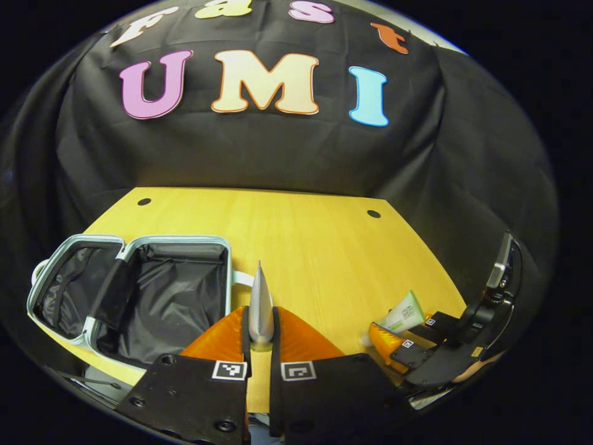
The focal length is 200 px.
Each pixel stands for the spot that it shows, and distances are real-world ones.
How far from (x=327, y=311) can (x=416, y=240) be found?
1.488ft

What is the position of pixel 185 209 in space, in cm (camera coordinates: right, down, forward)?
(-35.2, -4.8, 55.5)

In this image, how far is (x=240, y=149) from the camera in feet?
1.994

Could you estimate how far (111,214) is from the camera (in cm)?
46.6

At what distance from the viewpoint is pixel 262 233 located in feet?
1.683

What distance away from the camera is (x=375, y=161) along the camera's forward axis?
2.276 ft

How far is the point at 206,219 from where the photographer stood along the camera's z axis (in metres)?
0.531

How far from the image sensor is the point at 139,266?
311 mm

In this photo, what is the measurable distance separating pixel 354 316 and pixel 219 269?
28.9 centimetres

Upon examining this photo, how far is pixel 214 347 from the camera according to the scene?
72mm

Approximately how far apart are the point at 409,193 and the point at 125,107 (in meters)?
1.216

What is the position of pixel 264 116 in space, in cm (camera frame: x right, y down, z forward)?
(-8.9, -38.6, 54.4)

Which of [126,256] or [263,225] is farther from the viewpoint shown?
[263,225]

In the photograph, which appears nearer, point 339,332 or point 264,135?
point 339,332

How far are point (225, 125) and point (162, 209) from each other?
1.243 feet

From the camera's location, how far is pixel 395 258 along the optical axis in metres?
0.499

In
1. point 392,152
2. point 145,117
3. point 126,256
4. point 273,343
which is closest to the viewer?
point 273,343

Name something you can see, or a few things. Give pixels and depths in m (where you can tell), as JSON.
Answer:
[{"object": "wooden table", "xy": [302, 235], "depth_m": 0.531}, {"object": "silvery tube", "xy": [260, 287], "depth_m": 0.116}, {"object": "pale blue suitcase", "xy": [83, 334]}]
